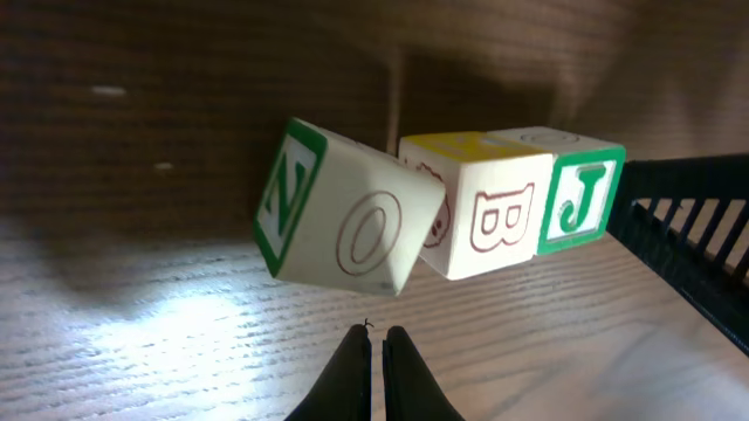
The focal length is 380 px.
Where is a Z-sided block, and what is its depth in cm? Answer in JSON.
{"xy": [346, 211], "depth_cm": 7.4}
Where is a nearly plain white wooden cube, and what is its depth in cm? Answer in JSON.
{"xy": [493, 170], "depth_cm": 8.7}
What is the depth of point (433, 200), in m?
0.081
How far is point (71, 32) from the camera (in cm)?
7.0
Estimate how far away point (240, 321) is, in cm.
10.7
